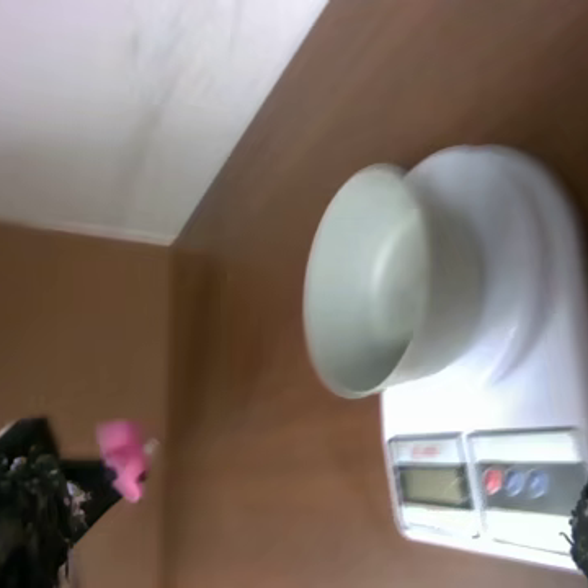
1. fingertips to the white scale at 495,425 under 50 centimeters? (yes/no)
yes
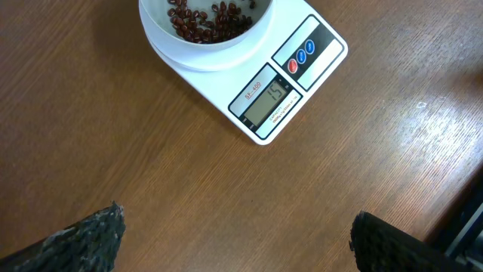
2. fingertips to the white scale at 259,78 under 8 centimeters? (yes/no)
no
